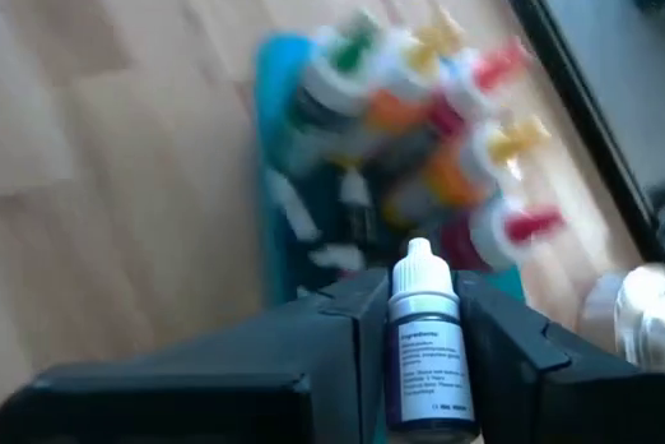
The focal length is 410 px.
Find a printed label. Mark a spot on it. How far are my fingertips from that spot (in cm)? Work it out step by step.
Where the fingertips would meet: at (426, 286), depth ~ 10.9 cm
Printed label: at (426, 348), depth ~ 8.3 cm
Forward = object depth - fingertip depth = 8.3 - 10.9 = -2.6 cm
Right of the fingertips ~ -0.3 cm
Down from the fingertips ~ 0.8 cm
Straight-line distance = sqrt(forward**2 + right**2 + down**2) = sqrt((-2.6)**2 + (-0.3)**2 + 0.8**2) = 2.7 cm
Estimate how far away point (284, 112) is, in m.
0.194
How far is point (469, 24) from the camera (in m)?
0.357
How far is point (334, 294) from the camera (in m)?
0.087
